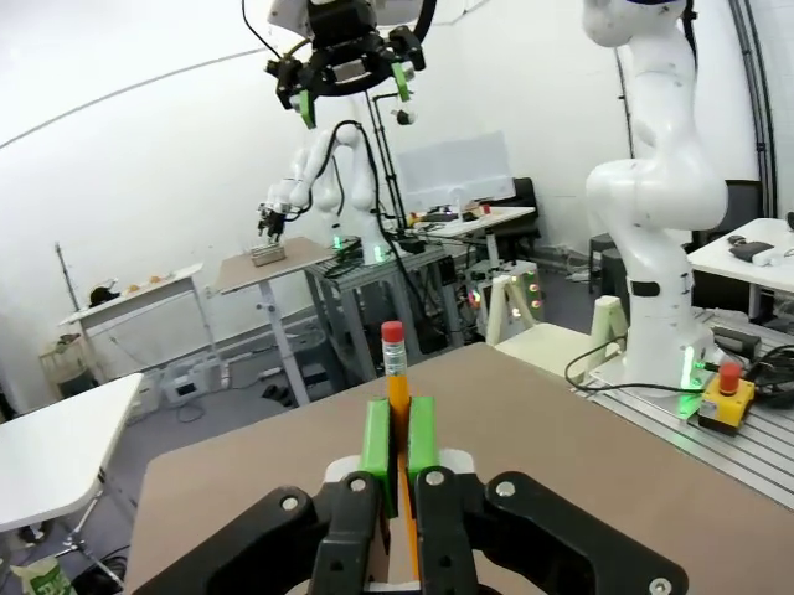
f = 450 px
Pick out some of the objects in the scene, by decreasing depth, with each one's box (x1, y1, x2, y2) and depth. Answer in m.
black office chair: [480, 177, 541, 262]; 3.465 m
white table: [60, 264, 221, 363]; 2.971 m
white table: [417, 206, 536, 269]; 2.411 m
white board: [397, 131, 515, 211]; 2.397 m
white table: [215, 237, 334, 407]; 2.340 m
black office chair: [689, 180, 765, 252]; 1.736 m
white table: [689, 218, 794, 319]; 0.976 m
white table: [0, 373, 143, 532]; 0.669 m

